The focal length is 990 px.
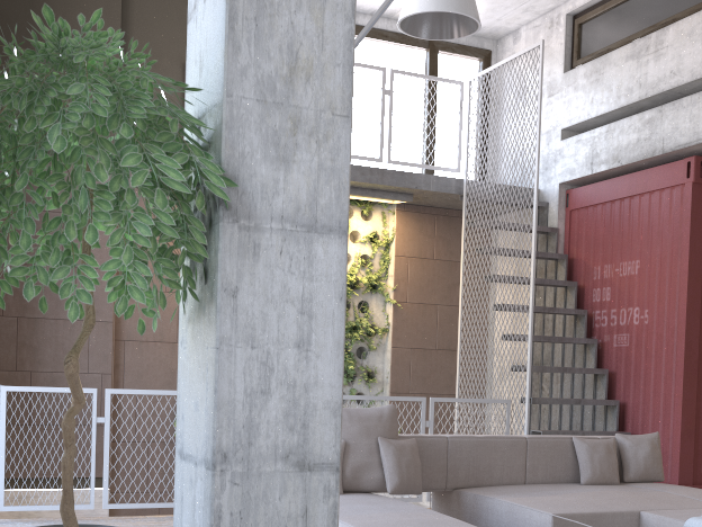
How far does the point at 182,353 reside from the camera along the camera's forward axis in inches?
129

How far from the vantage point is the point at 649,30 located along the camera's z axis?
9.48 m

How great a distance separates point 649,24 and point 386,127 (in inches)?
120

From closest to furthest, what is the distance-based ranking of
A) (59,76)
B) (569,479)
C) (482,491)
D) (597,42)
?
(59,76), (482,491), (569,479), (597,42)

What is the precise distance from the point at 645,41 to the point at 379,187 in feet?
9.33

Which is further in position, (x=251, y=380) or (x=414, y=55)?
(x=414, y=55)

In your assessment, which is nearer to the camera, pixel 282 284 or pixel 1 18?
pixel 282 284

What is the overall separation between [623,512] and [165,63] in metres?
6.72

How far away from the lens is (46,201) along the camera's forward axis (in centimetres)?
318

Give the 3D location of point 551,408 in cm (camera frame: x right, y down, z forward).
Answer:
(210, 151, 1018)

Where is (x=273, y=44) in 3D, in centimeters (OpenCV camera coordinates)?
(-23, -64, 305)

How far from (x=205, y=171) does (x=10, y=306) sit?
703 cm

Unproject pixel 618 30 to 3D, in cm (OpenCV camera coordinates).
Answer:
(260, -223, 998)

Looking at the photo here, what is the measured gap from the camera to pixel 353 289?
35.9 feet

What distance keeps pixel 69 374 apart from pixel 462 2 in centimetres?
325

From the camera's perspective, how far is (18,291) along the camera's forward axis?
933 cm

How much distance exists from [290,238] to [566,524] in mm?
3152

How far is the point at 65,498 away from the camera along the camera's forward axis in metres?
2.93

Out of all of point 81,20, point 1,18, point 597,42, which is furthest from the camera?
point 597,42

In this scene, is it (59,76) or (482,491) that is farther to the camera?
(482,491)

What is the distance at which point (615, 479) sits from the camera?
6731 millimetres

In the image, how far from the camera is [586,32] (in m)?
10.5

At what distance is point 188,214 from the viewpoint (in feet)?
9.52
